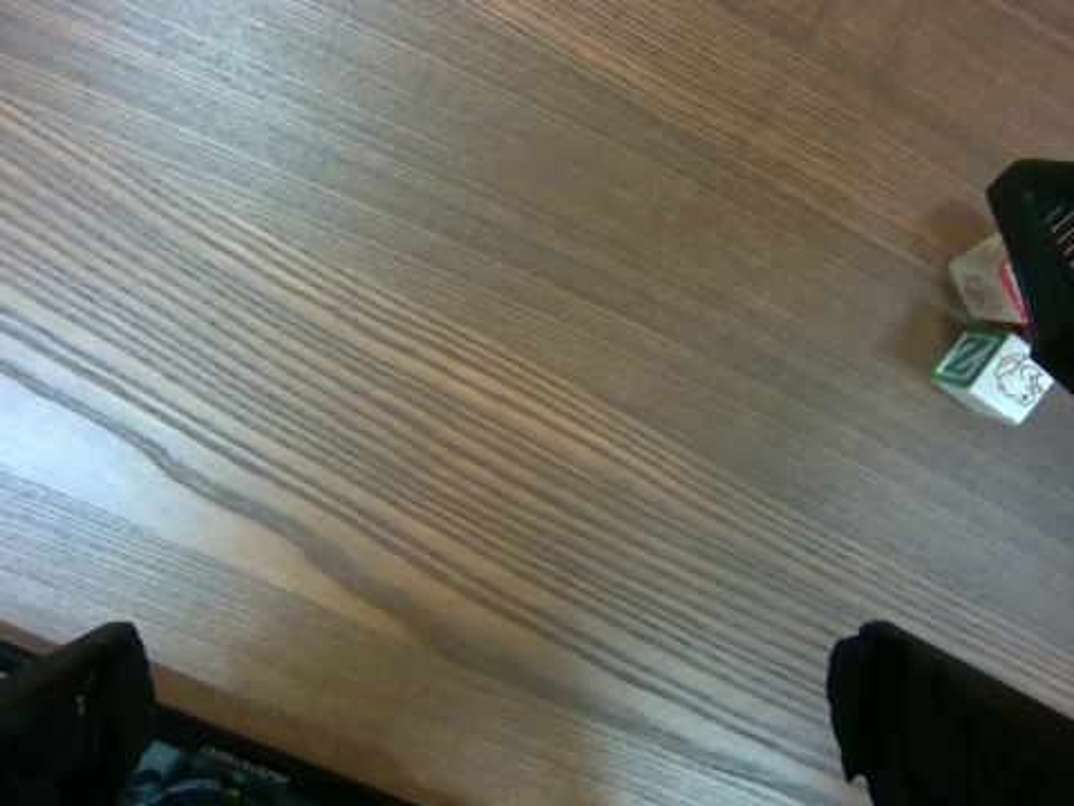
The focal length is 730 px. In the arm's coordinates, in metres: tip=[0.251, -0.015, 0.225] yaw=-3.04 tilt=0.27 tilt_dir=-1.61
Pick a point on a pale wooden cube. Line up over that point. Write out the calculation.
Pale wooden cube: pixel (990, 377)
Going straight down, the gripper lands at: (481, 380)
Error right in the image ≈ 0.218 m
Error up in the image ≈ 0.008 m
Image right, in the arm's axes = (cos(yaw), sin(yaw)) = (cos(-3.04), sin(-3.04)) = (-0.995, -0.101)
Image up, in the arm's axes = (-sin(yaw), cos(yaw)) = (0.101, -0.995)
Move = error right × image right + error up × image up = 0.218 × (-0.995, -0.101) + 0.008 × (0.101, -0.995) = (-0.216, -0.030) m
Goal = tip + move = (0.251, -0.015) + (-0.216, -0.030) = (0.035, -0.045) m
Length of the move = √((-0.216)² + (-0.030)²) = 0.218 m
Lined up already (within 0.02 m)? 0.218 ≥ 0.02, so no
